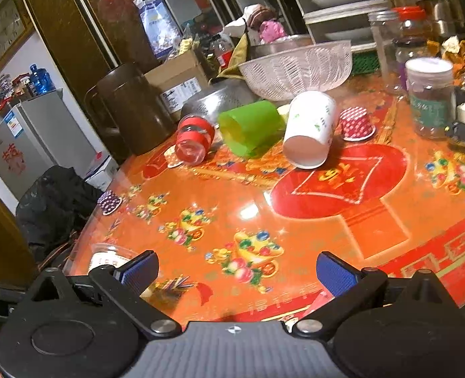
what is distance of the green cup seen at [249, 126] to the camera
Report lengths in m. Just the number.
0.333
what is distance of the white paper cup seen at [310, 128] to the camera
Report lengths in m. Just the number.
0.247
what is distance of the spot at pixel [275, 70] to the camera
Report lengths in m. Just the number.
0.382
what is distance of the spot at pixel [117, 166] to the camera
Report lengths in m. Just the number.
1.329
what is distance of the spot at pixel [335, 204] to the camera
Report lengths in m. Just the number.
0.223
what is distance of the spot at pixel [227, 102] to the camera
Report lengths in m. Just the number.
0.532
